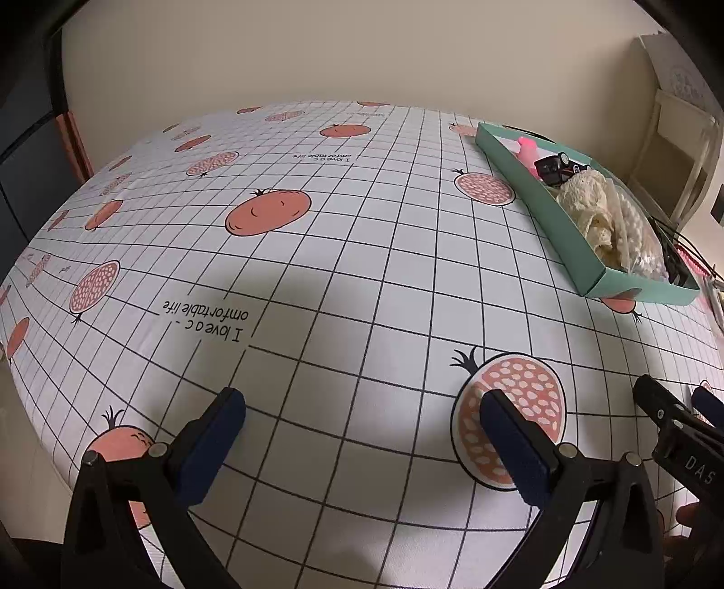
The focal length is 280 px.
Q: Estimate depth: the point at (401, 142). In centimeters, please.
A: around 29.7 centimeters
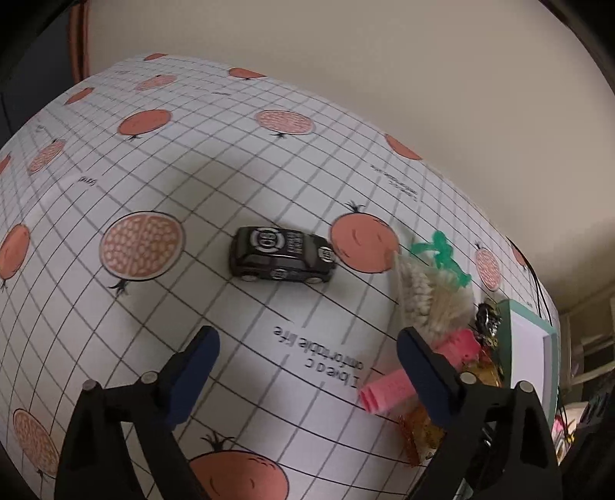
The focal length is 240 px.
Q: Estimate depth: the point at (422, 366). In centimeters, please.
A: around 8.0 centimeters
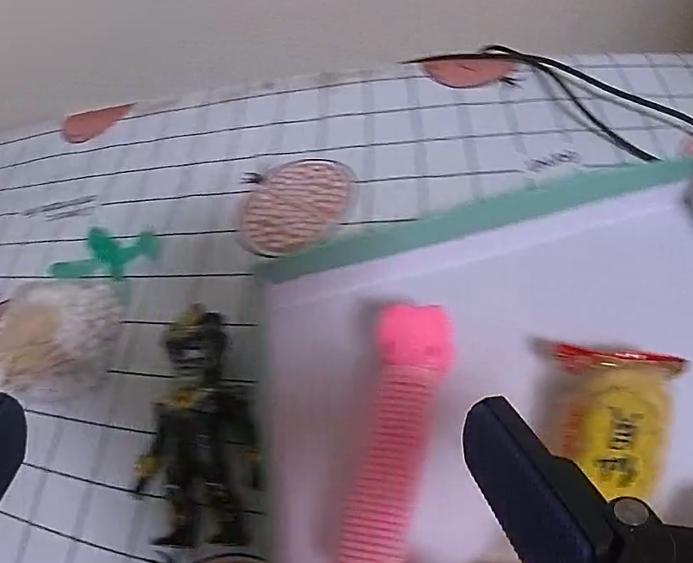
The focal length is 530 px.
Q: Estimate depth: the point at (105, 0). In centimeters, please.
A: around 34.5 centimeters
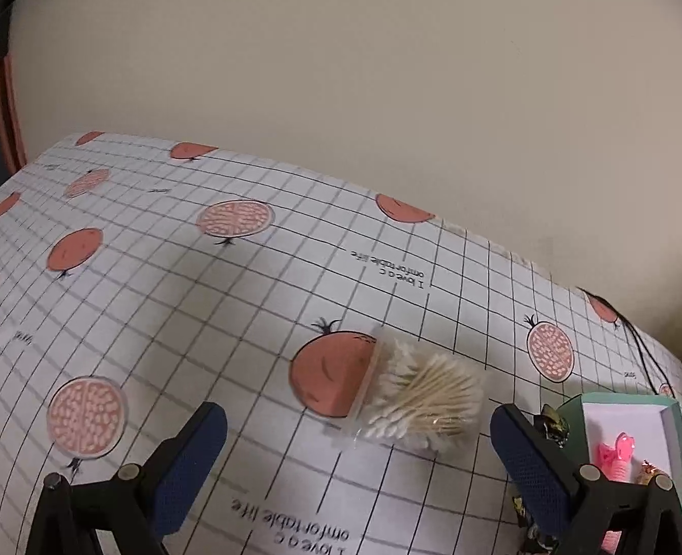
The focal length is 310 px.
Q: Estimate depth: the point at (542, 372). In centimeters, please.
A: around 22.1 centimeters
